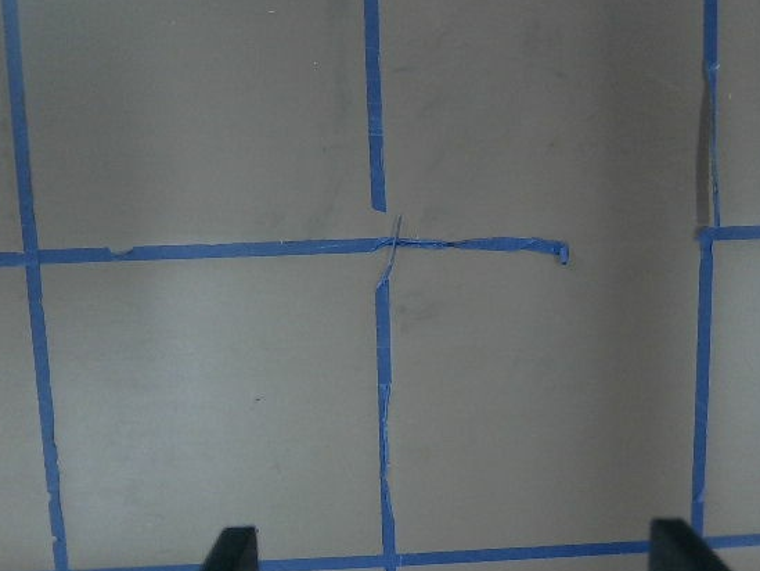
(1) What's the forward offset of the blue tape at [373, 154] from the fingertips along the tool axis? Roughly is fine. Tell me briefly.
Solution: Approximately 30 cm.
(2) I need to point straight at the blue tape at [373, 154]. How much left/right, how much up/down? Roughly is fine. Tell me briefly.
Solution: 3 cm left and 13 cm up.
